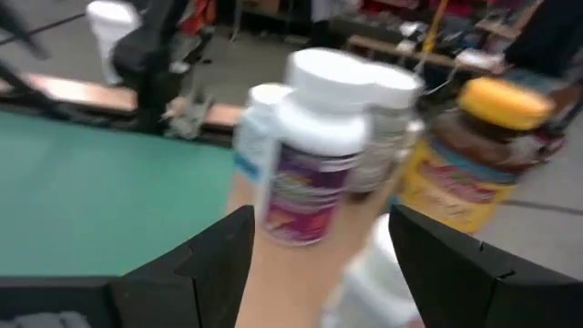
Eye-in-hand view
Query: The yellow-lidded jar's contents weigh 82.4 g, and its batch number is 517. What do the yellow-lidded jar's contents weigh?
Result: The yellow-lidded jar's contents weigh 82.4 g.
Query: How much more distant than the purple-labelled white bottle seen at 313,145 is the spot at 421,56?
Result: approx. 1.87 metres
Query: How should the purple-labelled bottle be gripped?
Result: Gently around its sides
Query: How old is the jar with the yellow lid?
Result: Can't tell from the photo
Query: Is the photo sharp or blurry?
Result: Blurry
